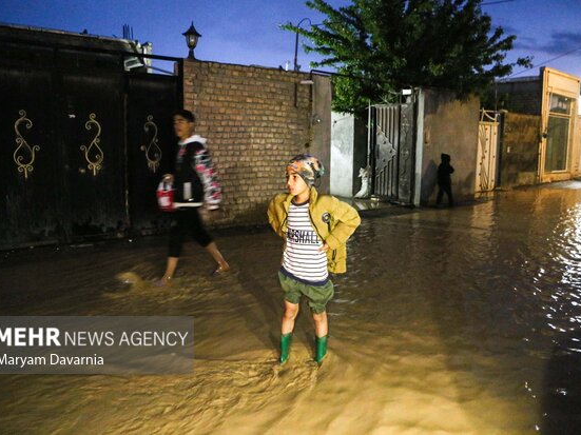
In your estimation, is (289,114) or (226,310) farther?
(289,114)

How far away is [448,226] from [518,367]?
260 inches

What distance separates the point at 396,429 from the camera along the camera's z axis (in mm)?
2882

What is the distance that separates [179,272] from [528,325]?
13.2 ft

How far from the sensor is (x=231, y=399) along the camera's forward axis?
3179 millimetres

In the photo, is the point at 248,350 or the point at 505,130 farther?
the point at 505,130

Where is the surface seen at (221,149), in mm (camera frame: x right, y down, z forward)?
(-1296, -1295, 9201)

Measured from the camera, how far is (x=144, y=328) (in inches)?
173

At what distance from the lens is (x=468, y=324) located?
4.60 metres

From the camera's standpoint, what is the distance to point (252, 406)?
3110 mm

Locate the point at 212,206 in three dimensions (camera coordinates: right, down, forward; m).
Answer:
(-0.90, -0.12, 5.62)

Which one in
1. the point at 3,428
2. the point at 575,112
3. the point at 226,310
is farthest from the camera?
the point at 575,112

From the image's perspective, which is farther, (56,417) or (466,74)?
(466,74)

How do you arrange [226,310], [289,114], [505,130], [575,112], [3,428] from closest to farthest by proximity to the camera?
1. [3,428]
2. [226,310]
3. [289,114]
4. [505,130]
5. [575,112]

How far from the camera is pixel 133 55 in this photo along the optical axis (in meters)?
7.57

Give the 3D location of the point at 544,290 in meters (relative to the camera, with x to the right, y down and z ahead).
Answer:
(2.97, 0.85, 5.72)

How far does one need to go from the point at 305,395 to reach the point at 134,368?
132 centimetres

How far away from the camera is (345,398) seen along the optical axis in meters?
3.23

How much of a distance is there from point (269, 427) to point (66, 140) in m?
6.13

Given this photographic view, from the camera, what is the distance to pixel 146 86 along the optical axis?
8.18m

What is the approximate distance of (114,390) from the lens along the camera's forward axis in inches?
130

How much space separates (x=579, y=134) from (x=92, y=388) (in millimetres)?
26832

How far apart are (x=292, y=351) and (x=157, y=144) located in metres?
5.52
